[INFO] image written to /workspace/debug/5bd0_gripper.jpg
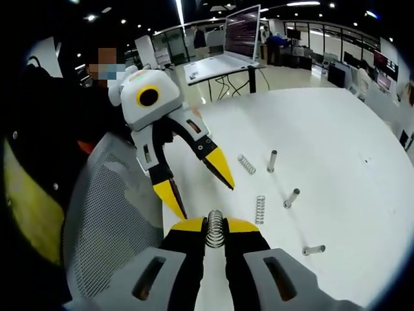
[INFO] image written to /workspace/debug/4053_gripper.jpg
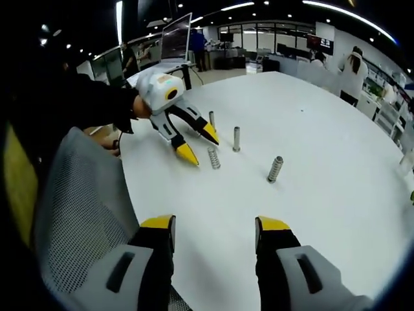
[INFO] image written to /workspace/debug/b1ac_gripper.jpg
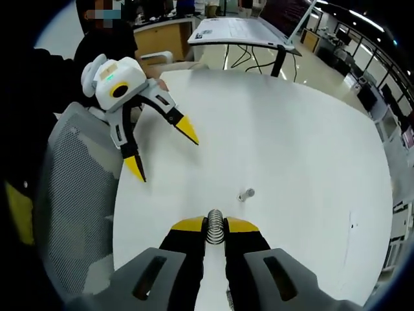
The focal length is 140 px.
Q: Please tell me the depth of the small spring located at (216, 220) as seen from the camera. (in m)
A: around 0.114 metres
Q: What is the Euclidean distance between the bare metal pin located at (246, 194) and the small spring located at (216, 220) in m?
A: around 0.081 metres
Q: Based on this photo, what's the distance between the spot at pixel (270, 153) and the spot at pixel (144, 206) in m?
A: around 0.266 metres
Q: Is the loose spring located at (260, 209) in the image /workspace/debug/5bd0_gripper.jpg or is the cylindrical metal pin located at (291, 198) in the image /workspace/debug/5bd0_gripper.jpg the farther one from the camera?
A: the loose spring
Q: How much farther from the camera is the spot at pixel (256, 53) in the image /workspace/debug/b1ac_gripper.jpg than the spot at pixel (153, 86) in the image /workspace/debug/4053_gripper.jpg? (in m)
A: 1.712 metres
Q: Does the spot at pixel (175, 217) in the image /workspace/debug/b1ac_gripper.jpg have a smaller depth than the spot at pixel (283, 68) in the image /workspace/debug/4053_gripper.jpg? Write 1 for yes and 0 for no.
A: 1
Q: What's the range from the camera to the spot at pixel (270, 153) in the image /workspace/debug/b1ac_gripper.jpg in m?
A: around 0.262 metres
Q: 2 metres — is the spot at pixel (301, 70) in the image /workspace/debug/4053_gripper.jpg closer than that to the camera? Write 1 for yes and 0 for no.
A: 1
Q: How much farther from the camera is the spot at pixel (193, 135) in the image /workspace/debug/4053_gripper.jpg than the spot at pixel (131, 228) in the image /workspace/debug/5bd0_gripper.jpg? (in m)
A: 0.150 metres
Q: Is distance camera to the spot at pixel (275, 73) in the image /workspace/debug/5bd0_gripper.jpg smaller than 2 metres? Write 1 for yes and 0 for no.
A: 0
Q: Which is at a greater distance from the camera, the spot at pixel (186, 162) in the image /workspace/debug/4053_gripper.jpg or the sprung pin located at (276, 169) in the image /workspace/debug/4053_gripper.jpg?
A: the spot at pixel (186, 162) in the image /workspace/debug/4053_gripper.jpg
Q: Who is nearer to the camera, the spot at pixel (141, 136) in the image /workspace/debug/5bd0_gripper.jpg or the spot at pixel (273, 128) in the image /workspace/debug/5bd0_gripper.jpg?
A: the spot at pixel (141, 136) in the image /workspace/debug/5bd0_gripper.jpg
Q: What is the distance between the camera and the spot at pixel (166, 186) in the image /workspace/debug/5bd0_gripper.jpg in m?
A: around 0.140 metres
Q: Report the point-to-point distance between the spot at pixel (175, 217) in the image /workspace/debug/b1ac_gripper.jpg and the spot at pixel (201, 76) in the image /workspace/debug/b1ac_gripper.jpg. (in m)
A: around 0.379 metres
